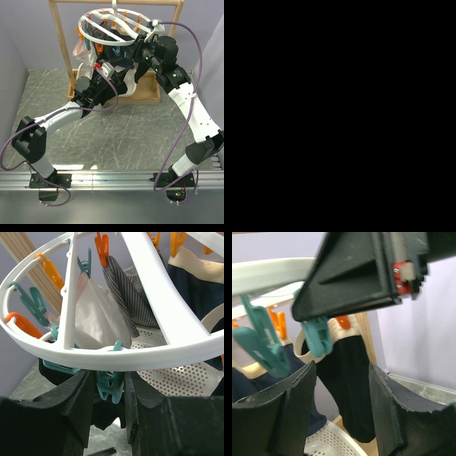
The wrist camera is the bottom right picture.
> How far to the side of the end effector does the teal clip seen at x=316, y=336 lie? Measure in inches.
0.8 in to the left
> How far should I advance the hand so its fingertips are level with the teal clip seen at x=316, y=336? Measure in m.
0.016 m
